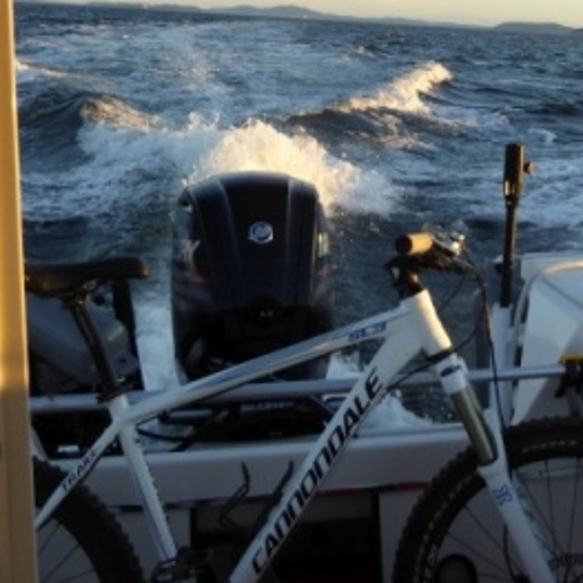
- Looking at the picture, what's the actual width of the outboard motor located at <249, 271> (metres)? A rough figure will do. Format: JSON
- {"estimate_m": 0.4}
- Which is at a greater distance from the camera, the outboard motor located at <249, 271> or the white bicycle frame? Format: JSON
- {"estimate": "outboard motor"}
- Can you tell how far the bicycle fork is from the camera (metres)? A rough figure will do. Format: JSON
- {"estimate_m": 3.1}
